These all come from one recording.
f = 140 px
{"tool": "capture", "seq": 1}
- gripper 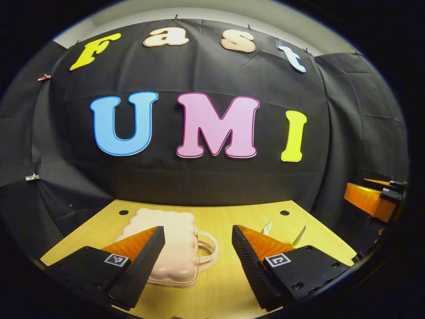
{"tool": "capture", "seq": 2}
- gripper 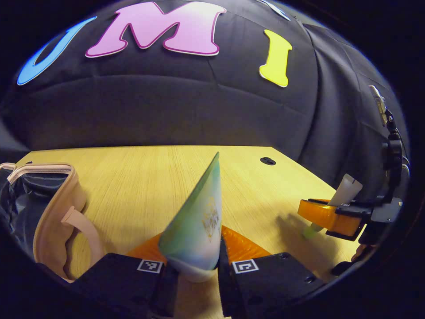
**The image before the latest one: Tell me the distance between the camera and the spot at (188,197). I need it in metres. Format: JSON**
{"answer_m": 0.683}

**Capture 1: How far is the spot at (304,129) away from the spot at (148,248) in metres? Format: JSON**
{"answer_m": 0.824}

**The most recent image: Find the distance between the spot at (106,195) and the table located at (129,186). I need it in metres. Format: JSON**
{"answer_m": 0.057}

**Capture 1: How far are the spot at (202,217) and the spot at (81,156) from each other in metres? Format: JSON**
{"answer_m": 0.742}

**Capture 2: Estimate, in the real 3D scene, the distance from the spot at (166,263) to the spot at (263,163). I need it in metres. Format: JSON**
{"answer_m": 0.443}

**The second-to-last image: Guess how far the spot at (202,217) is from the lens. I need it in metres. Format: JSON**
{"answer_m": 0.607}

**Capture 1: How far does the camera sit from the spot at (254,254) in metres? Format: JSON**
{"answer_m": 0.076}

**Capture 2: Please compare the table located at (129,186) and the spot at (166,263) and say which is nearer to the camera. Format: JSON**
{"answer": "spot at (166,263)"}

